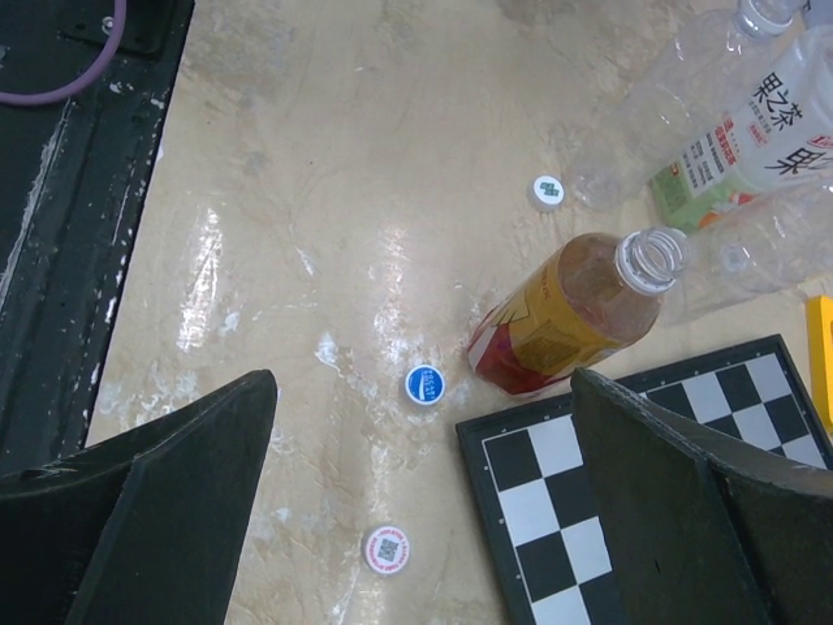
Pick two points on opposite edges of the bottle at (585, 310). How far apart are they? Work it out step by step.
True size ≈ 6.0 cm
Edges: (544, 262), (619, 349)
Apparent size = √((619 − 544)² + (349 − 262)²) = 115 px
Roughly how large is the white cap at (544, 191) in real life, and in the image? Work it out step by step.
True size ≈ 2.9 cm
Edges: (533, 180), (557, 204)
Apparent size = √((557 − 533)² + (204 − 180)²) = 34 px
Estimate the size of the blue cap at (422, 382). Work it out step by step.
True size ≈ 2.8 cm
Edges: (411, 371), (439, 399)
Apparent size = √((439 − 411)² + (399 − 371)²) = 40 px
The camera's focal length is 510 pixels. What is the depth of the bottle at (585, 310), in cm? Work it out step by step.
Distance = focal length × true size / apparent size = 510 × 6.0 / 115 = 26.6 cm
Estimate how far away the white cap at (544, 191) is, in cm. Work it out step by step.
Distance = focal length × true size / apparent size = 510 × 2.9 / 34 = 43.5 cm
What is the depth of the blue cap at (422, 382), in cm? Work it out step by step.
Distance = focal length × true size / apparent size = 510 × 2.8 / 40 = 35.7 cm
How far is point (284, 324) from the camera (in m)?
0.364
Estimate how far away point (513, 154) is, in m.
0.463
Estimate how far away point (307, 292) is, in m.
0.375
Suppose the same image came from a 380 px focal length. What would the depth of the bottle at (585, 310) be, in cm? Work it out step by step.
Distance = focal length × true size / apparent size = 380 × 6.0 / 115 = 19.8 cm
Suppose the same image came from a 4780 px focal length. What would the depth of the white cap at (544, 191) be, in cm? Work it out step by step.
Distance = focal length × true size / apparent size = 4780 × 2.9 / 34 = 407.7 cm
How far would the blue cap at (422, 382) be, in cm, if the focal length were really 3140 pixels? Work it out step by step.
Distance = focal length × true size / apparent size = 3140 × 2.8 / 40 = 219.8 cm
